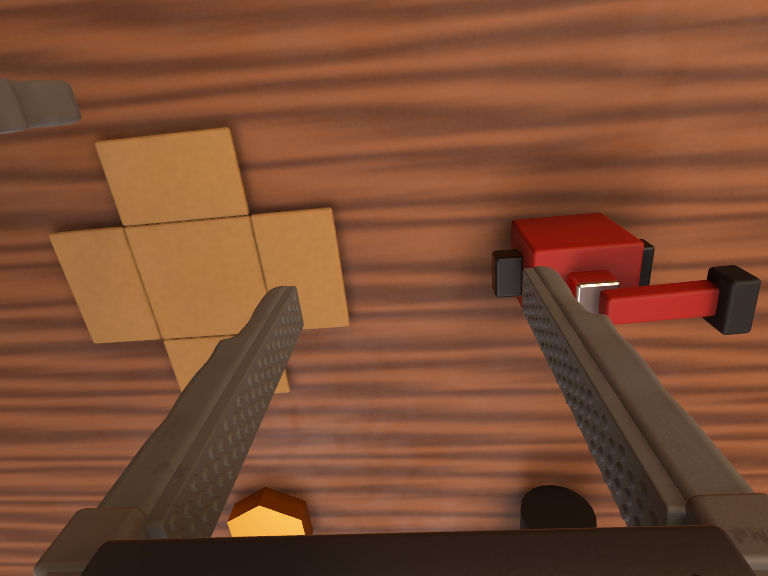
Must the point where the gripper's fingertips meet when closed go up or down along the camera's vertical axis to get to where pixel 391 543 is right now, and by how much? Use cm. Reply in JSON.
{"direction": "down", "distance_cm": 2.9}

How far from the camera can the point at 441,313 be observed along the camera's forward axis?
0.982 feet

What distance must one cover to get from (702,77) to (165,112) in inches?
11.28

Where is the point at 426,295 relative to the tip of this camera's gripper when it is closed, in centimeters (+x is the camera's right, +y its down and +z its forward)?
(1.8, 0.1, 12.7)

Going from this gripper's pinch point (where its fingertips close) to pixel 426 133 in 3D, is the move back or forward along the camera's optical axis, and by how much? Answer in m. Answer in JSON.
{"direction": "forward", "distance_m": 0.086}

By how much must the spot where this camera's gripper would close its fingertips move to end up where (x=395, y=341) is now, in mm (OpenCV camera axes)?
(-1, 33, 142)

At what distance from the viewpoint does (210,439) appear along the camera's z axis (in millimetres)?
96

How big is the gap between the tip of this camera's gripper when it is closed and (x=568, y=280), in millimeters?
97

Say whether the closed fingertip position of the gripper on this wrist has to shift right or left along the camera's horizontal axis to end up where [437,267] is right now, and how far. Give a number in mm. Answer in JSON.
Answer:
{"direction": "right", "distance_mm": 24}

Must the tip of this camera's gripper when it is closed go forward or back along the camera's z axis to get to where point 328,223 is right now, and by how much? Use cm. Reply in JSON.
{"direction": "forward", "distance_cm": 10.4}

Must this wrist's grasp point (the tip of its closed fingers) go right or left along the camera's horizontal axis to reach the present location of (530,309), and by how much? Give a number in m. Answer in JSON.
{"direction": "right", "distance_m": 0.039}

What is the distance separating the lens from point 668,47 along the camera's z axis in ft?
0.757

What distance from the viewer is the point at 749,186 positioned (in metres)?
0.257

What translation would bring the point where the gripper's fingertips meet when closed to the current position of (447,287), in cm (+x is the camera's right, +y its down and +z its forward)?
(3.1, -0.4, 12.4)

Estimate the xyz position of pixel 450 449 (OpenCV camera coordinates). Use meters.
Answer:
(0.050, 0.122, 0.347)

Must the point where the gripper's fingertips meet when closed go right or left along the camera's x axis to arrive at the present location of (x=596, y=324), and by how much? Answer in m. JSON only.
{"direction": "right", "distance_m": 0.046}

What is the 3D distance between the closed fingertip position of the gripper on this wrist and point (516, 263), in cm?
10.0

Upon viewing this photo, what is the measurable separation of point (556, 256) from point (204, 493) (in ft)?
0.609

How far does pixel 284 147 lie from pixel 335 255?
0.069 m

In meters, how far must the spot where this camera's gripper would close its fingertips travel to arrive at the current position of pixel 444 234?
0.118
